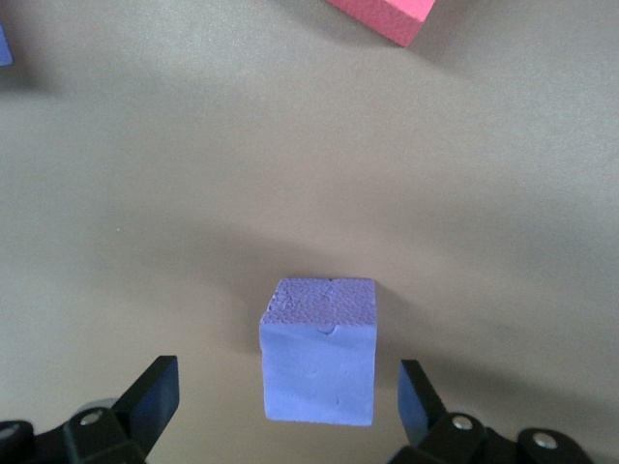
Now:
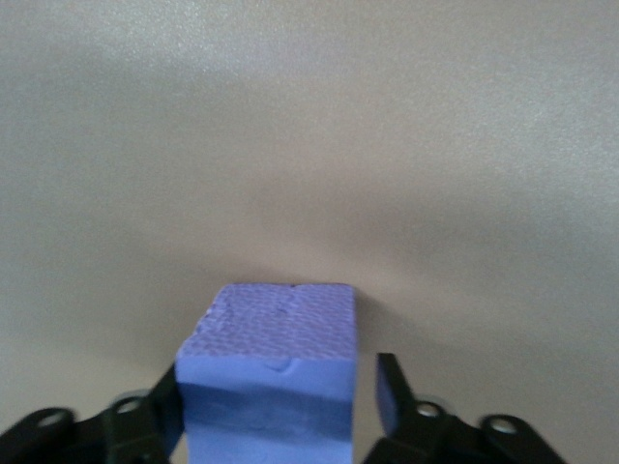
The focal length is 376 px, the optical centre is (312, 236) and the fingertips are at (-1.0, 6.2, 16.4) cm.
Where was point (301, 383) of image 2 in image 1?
[341, 341]
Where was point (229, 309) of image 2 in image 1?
[288, 295]
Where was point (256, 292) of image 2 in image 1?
[305, 284]
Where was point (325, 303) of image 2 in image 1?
[354, 291]
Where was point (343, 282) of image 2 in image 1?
[367, 277]
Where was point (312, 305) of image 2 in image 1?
[346, 293]
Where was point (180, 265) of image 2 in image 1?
[249, 264]
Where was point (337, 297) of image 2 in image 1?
[362, 287]
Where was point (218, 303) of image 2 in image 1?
[279, 291]
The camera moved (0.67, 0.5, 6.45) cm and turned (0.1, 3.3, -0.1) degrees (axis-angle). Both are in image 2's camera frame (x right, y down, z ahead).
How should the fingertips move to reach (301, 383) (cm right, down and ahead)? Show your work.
Same point in image 1: (341, 341)
Lens distortion: small
Without the rotation = (341, 341) rotated by (-0.1, -3.3, 0.1) degrees = (319, 341)
Parallax in y = 341 - 383 = -42 px
Pixels from centre = 341 - 236 = 105 px
Depth = (focal length * move down - pixels from centre * move ahead) / parallax = (376 * 0.5 - 105 * 6.45) / (-42) = (188 - 677.25) / (-42) = -489.25 / (-42) = 11.6 cm
Right of the camera = (x - centre x) * depth / focal length = (301 - 312) * 11.6 / 376 = -0.3 cm
Down from the camera = (y - centre y) * depth / focal length = (383 - 236) * 11.6 / 376 = 4.5 cm
Offset = (right, down, depth) - fingertips = (-0.3, 4.5, 11.6) - (-1.0, 6.2, 16.4) = (0.7, -1.7, -4.8) cm
If I closed now, would that point be between the fingertips? no
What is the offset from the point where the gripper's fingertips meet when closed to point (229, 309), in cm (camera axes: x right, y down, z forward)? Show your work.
Same point in image 1: (288, 295)
Lens distortion: small
Without the rotation = (288, 295) rotated by (-0.1, -3.3, 0.1) degrees = (266, 296)
Parallax in x = 266 - 229 = 37 px
Pixels from centre = 266 - 312 = -46 px
Depth = (focal length * move right - pixels from centre * move ahead) / parallax = (376 * 0.67 - (-46) * 6.45) / 37 = (251.92 - (-296.7)) / 37 = 548.62 / 37 = 14.8 cm
Right of the camera = (x - centre x) * depth / focal length = (229 - 312) * 14.8 / 376 = -3.3 cm
Down from the camera = (y - centre y) * depth / focal length = (309 - 236) * 14.8 / 376 = 2.9 cm
Offset = (right, down, depth) - fingertips = (-3.3, 2.9, 14.8) - (-1.0, 6.2, 16.4) = (-2.3, -3.3, -1.6) cm
If I closed now, would that point be between the fingertips? no
